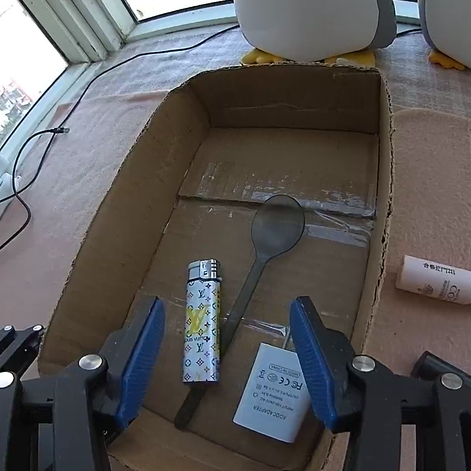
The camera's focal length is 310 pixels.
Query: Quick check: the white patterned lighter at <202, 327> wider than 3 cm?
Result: no
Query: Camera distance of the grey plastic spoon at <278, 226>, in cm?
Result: It's about 20.9 cm away.
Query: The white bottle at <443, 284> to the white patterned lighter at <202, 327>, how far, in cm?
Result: Just about 14.4 cm.
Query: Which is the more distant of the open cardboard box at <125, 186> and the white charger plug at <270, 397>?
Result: It's the open cardboard box.
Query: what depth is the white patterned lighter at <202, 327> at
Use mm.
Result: Looks like 180 mm.
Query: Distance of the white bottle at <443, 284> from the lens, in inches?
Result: Looks like 5.5 in.
